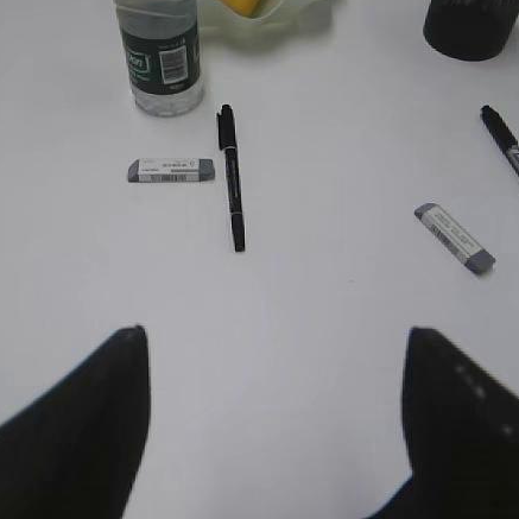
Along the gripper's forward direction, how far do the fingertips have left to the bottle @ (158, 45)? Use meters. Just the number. 0.343
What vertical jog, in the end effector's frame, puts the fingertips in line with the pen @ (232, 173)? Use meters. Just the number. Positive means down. 0.054
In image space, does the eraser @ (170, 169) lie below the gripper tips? no
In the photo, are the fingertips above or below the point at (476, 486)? above
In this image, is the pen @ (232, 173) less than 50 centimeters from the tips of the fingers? yes
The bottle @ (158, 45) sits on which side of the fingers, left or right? left
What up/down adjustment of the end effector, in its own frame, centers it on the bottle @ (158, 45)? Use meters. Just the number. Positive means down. -0.037
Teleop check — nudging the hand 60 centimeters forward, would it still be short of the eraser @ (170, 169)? no
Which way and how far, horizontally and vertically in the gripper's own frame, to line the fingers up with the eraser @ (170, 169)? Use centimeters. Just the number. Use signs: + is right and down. (-7.3, 5.1)
